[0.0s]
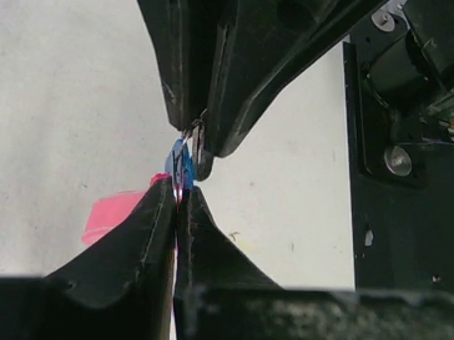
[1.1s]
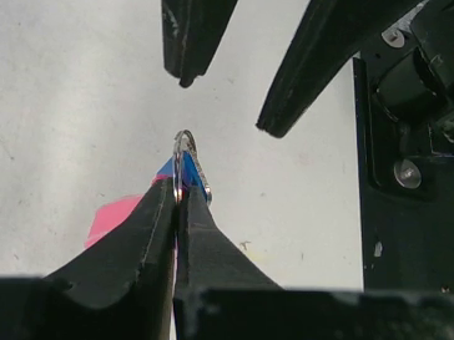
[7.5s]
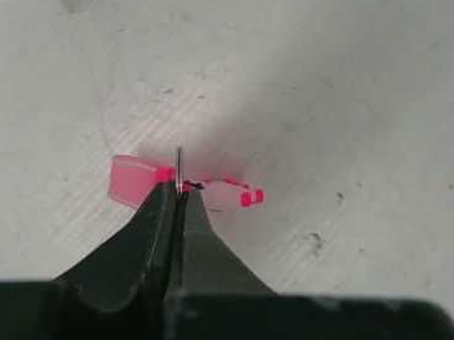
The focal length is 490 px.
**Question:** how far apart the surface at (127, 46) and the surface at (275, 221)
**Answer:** 11.4 centimeters

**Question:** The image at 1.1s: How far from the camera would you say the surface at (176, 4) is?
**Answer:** 11.4 centimeters

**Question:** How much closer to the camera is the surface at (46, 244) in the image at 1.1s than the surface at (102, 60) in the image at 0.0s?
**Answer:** 5.1 centimeters

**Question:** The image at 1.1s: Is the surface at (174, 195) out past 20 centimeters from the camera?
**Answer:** no

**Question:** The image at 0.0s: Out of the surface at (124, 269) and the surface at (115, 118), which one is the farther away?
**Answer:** the surface at (115, 118)

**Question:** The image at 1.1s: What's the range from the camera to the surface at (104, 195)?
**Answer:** 35.1 centimeters

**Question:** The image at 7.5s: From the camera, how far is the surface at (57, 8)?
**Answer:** 23.6 centimeters

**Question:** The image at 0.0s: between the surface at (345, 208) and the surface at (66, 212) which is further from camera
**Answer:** the surface at (345, 208)

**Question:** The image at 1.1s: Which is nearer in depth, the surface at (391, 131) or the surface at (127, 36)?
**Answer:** the surface at (127, 36)

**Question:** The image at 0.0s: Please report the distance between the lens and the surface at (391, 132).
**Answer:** 46.0 centimeters

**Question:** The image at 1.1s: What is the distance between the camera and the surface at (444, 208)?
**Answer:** 47.1 centimeters

